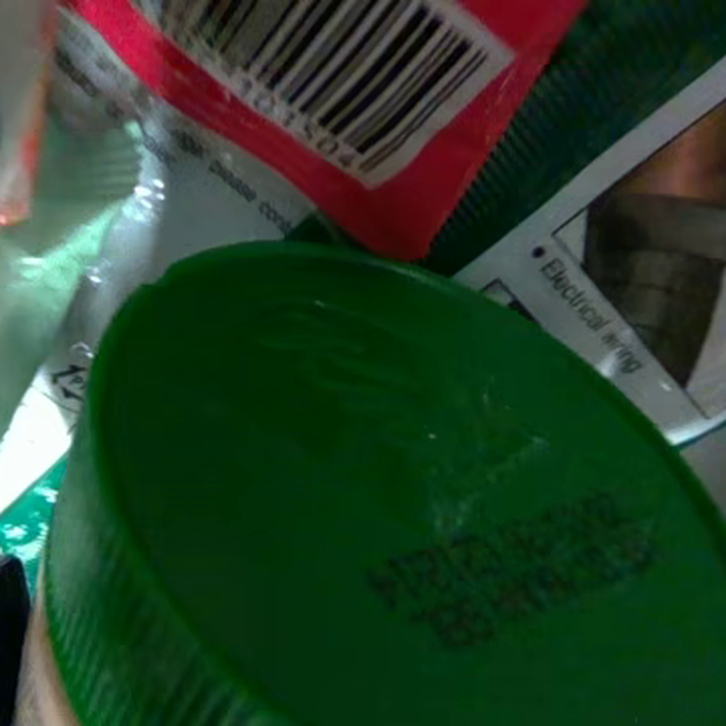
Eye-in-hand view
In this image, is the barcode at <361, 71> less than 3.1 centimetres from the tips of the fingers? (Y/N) N
